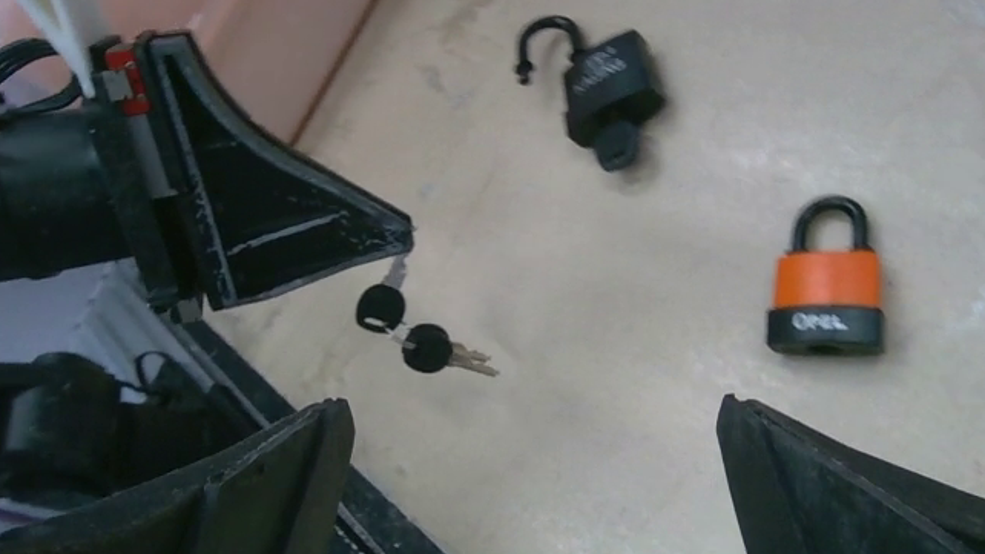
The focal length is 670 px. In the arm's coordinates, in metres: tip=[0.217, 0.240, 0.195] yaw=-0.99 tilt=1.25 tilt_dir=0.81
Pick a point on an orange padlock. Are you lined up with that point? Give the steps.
Orange padlock: pixel (823, 316)
Spot straight below the gripper: (772, 462)
Offset right in the image ≈ 0.034 m
Offset up in the image ≈ 0.053 m
Image right, in the arm's axes = (cos(yaw), sin(yaw)) = (cos(-0.99), sin(-0.99)) = (0.549, -0.836)
Image up, in the arm's axes = (-sin(yaw), cos(yaw)) = (0.836, 0.549)
Move = offset right · image right + offset up · image up = 0.034 · (0.549, -0.836) + 0.053 · (0.836, 0.549) = (0.063, 0.001) m
Target = tip + move = (0.217, 0.240) + (0.063, 0.001) = (0.280, 0.241) m
Distance to move = √(0.063² + 0.001²) = 0.063 m
Lined up (within 0.02 m)? 0.063 ≥ 0.02, so no
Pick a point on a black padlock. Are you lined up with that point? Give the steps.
Black padlock: pixel (616, 97)
Spot straight below the gripper: (772, 462)
Offset right in the image ≈ -0.051 m
Offset up in the image ≈ 0.189 m
Image right, in the arm's axes = (cos(yaw), sin(yaw)) = (cos(-0.99), sin(-0.99)) = (0.549, -0.836)
Image up, in the arm's axes = (-sin(yaw), cos(yaw)) = (0.836, 0.549)
Move = offset right · image right + offset up · image up = -0.051 · (0.549, -0.836) + 0.189 · (0.836, 0.549) = (0.130, 0.146) m
Target = tip + move = (0.217, 0.240) + (0.130, 0.146) = (0.347, 0.386) m
Distance to move = √(0.130² + 0.146²) = 0.195 m
Lined up (within 0.02 m)? 0.195 ≥ 0.02, so no
